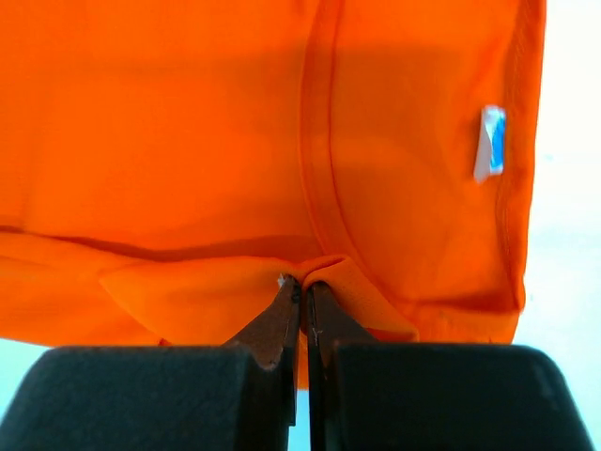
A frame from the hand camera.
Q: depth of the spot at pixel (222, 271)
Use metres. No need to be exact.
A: Around 0.17 m.
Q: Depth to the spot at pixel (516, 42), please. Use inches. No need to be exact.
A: The depth is 5 in.
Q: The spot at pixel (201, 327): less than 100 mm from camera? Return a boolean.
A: false
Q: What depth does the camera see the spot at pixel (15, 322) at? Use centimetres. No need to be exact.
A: Maybe 21 cm.
